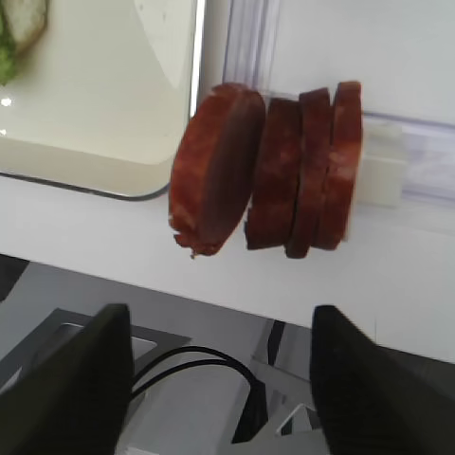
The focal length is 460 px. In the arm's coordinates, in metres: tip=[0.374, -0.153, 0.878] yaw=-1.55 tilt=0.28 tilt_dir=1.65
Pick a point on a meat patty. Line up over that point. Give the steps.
Meat patty: pixel (212, 172)
Spot straight below the gripper: (264, 242)
Gap right in the picture ≈ -0.016 m
Gap up in the picture ≈ 0.029 m
Picture right, in the arm's axes = (cos(yaw), sin(yaw)) = (cos(-1.55), sin(-1.55)) = (0.021, -1.000)
Picture up, in the arm's axes = (-sin(yaw), cos(yaw)) = (1.000, 0.021)
Move = gap right · picture right + gap up · picture up = -0.016 · (0.021, -1.000) + 0.029 · (1.000, 0.021) = (0.029, 0.017) m
Target = tip + move = (0.374, -0.153) + (0.029, 0.017) = (0.403, -0.136) m
Distance to move = √(0.029² + 0.017²) = 0.034 m
Already lined up (within 0.02 m)? 0.034 ≥ 0.02, so no
